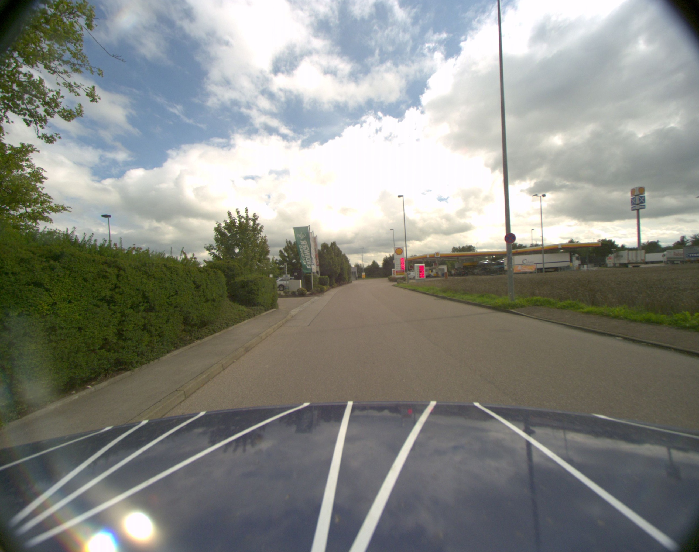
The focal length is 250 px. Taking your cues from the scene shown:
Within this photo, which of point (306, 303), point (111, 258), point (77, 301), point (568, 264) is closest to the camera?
point (77, 301)

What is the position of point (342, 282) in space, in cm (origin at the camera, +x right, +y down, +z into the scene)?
(-149, 72, 4296)

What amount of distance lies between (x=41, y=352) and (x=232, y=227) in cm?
1950

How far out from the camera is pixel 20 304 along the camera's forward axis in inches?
98.0

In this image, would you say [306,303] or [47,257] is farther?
[306,303]

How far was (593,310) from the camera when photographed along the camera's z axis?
7847mm

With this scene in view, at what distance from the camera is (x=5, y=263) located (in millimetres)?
2658

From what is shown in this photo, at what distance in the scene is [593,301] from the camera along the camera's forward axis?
7781 mm

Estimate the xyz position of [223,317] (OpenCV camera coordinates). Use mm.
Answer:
(-3802, 1164, 7355)

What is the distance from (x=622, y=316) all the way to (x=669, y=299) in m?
1.04

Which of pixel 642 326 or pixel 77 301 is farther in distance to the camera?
pixel 642 326

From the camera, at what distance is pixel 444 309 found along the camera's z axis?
37.2 ft

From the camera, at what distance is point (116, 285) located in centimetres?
356

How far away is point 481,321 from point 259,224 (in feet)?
63.1

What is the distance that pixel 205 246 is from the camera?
20.8 metres

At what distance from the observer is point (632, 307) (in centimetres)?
705

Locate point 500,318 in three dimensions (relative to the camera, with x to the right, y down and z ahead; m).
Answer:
(5.34, 1.41, 8.77)

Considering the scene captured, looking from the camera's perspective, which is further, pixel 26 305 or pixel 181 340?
pixel 181 340

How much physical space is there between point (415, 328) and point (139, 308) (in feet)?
21.4

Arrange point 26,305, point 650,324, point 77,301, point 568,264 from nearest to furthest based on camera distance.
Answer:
1. point 26,305
2. point 77,301
3. point 650,324
4. point 568,264

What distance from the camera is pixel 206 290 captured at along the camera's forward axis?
5775 millimetres

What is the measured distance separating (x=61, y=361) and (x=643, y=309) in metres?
11.4

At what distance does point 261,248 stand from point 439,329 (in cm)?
1918
